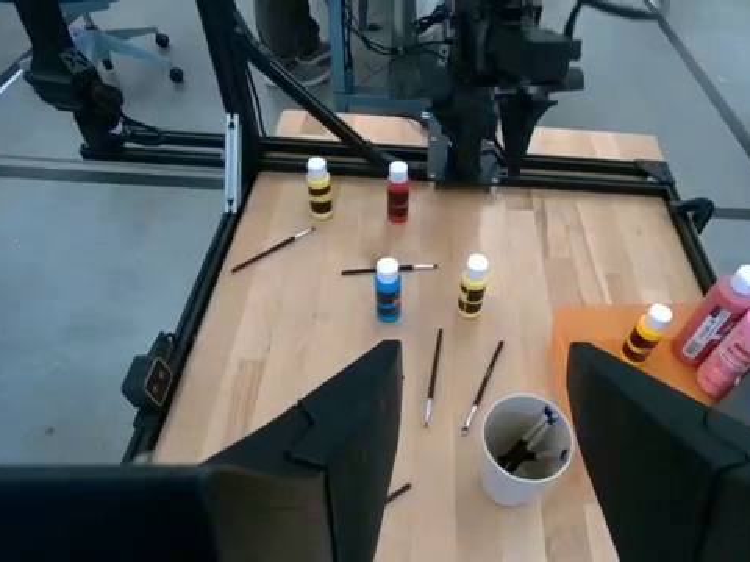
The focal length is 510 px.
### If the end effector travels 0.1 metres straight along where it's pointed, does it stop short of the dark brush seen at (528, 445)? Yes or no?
Yes

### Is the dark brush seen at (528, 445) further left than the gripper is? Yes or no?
No

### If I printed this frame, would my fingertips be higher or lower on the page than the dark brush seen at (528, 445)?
Higher

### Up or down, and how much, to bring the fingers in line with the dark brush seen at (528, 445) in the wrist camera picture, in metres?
Down: 0.285 metres

